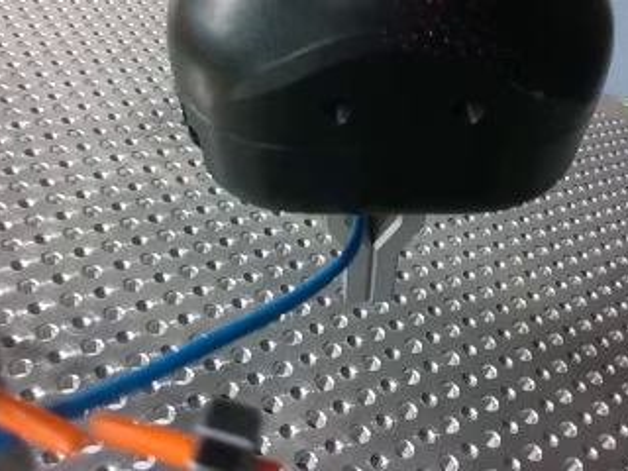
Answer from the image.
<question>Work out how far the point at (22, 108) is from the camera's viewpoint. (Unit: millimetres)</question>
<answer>370 millimetres</answer>
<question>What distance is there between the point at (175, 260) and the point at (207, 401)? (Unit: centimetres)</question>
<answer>8.4 centimetres</answer>
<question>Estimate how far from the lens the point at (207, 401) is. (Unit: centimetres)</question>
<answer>25.0 centimetres</answer>
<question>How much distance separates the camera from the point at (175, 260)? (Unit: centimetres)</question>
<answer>30.6 centimetres</answer>
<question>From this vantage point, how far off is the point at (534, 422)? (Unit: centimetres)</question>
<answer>28.6 centimetres</answer>
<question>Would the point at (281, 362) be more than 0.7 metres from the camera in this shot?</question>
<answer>no</answer>
